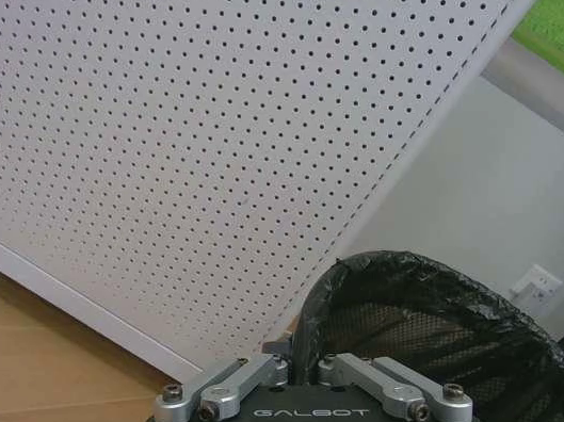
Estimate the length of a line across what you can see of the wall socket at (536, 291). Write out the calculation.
Real span ≈ 8.0 cm
Opposite edges: (520, 279), (548, 301)
Span in the image = sqrt((548 - 520)^2 + (301 - 279)^2) = 36 px
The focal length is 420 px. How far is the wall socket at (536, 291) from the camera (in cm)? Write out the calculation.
Depth = focal length * real span / span in the image = 420 * 8.0 / 36 = 93.3 cm
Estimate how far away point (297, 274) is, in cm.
53.4
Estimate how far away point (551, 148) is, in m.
0.90
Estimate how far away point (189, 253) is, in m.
0.55
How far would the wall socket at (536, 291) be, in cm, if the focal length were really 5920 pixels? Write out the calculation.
Depth = focal length * real span / span in the image = 5920 * 8.0 / 36 = 1315.6 cm
